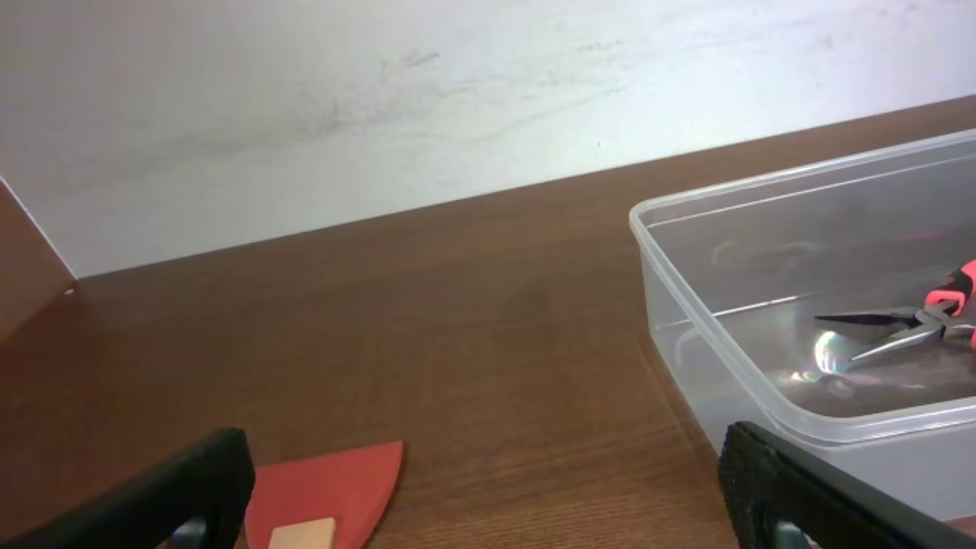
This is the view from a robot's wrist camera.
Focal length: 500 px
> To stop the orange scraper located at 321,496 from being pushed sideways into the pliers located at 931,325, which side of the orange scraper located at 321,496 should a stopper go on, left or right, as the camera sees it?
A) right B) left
A)
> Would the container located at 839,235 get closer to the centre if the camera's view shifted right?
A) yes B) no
A)
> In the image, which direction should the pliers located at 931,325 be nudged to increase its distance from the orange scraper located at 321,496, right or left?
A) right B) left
A)
